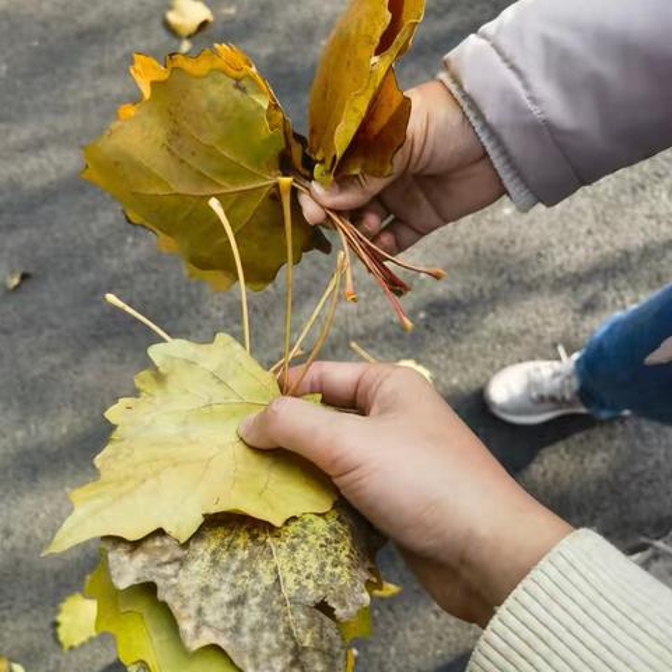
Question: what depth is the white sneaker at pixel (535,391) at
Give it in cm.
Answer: 224 centimetres

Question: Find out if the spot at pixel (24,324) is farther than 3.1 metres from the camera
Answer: no

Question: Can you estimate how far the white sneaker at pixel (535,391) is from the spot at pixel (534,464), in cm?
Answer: 13 centimetres

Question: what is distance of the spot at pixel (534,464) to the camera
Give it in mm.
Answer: 2270 millimetres

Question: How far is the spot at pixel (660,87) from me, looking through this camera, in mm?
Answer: 1569 millimetres

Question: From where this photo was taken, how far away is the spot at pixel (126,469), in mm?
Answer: 1272 millimetres

